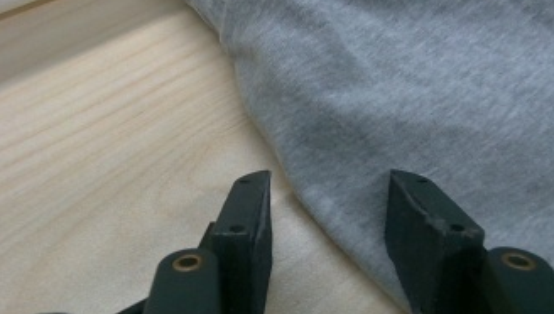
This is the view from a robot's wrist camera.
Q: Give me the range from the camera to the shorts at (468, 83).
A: 11.7 cm
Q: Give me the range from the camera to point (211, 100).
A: 13.9 cm
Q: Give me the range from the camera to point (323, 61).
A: 10.9 cm
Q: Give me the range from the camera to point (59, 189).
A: 12.1 cm
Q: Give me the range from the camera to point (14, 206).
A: 11.9 cm
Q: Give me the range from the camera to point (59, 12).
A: 16.3 cm
